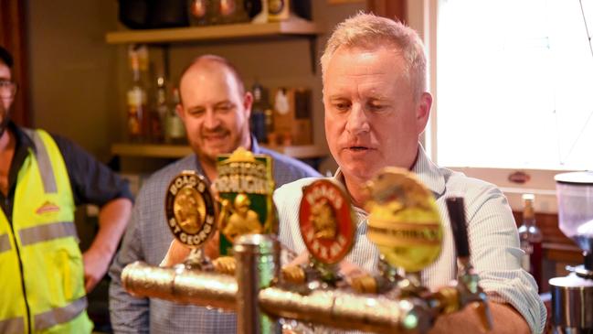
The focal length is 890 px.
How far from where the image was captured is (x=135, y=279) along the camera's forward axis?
1.05m

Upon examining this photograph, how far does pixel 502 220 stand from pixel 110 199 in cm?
216

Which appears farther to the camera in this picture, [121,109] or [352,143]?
[121,109]

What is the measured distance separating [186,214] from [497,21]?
222 centimetres

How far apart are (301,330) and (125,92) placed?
11.6 ft

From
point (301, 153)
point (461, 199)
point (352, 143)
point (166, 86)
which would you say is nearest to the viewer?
point (461, 199)

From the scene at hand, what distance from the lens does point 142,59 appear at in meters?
4.17

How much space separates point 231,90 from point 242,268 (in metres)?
1.93

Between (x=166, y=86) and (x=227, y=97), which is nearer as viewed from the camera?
(x=227, y=97)

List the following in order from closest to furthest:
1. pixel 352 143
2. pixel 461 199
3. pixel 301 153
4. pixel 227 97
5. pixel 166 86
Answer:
pixel 461 199, pixel 352 143, pixel 227 97, pixel 301 153, pixel 166 86

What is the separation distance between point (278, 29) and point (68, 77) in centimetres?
140

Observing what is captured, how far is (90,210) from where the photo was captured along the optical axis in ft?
14.2

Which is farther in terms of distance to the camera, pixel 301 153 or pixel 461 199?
pixel 301 153

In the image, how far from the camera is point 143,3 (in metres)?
4.07

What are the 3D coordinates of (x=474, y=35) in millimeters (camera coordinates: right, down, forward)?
(621, -458, 3084)

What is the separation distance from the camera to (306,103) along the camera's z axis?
3.64 m

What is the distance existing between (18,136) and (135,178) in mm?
1084

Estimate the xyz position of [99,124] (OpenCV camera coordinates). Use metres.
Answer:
(-1.01, -0.21, 4.52)

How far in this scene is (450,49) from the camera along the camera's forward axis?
123 inches

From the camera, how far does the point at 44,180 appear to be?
3186 millimetres

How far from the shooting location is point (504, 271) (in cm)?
141

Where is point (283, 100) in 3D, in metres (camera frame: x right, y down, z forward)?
(-0.05, -0.27, 3.63)

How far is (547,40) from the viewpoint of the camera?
2.94 metres
